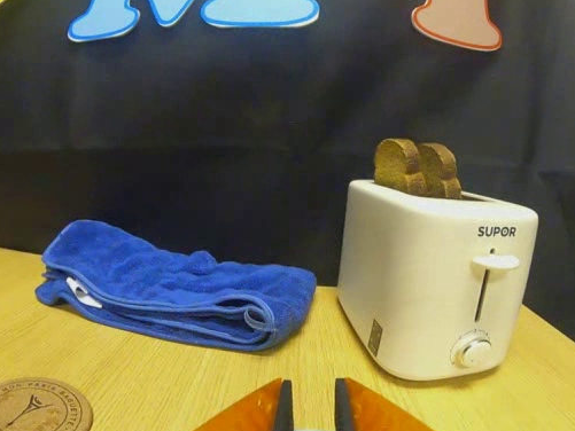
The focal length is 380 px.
Which is the more distant of the folded blue towel at (176, 285) and the round cork coaster at (33, 416)?
Answer:
That's the folded blue towel.
Find the distance between the white toaster at (436, 277) and the camera.
Answer:
Looks like 0.239 m.
So which is further, the surface at (47, 289) or the surface at (342, 78)?
Answer:
That would be the surface at (342, 78).
In terms of distance from the camera, by what margin does the surface at (426, 133) exceed the surface at (117, 371)?
Answer:
About 0.203 m.
In this photo, does the surface at (292, 214) lie less than 0.2 m from the point the shot was taken from?
Answer:
No
Is the surface at (258, 118) more than 1 m from where the picture was taken?
Answer:
No
